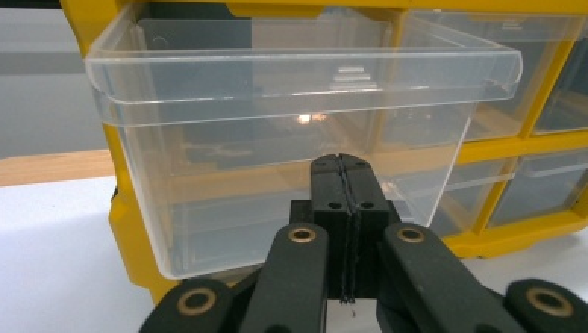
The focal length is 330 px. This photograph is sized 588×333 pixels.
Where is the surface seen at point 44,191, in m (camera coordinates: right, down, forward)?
(-0.253, 0.025, 0.338)

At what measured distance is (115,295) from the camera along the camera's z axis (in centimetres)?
24.2

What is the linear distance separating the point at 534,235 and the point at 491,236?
0.048 metres

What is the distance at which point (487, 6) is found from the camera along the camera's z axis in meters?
0.159

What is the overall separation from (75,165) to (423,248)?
44.2 cm

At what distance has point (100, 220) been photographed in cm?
30.7

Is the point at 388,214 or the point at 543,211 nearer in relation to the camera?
the point at 388,214

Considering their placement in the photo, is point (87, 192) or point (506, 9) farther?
point (87, 192)

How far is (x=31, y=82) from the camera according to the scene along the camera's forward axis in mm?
1144

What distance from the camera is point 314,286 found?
0.191 feet

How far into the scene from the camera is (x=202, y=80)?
0.246 feet

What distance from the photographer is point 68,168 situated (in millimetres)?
393

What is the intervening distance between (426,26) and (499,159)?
12.8 centimetres

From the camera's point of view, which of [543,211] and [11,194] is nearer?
[543,211]

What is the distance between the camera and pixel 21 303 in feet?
0.768

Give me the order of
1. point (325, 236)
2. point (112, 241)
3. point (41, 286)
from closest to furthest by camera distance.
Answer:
point (325, 236) → point (41, 286) → point (112, 241)

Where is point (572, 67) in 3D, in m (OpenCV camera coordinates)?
(0.179, -0.064, 0.204)

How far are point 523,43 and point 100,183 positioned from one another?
38.7cm

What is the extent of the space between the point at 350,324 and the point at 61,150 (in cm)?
143.8

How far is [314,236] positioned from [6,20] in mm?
1408

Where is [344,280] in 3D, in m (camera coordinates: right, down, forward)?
(0.013, 0.030, 0.086)

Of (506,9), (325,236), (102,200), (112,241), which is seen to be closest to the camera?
(325,236)

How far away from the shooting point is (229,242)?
0.162m
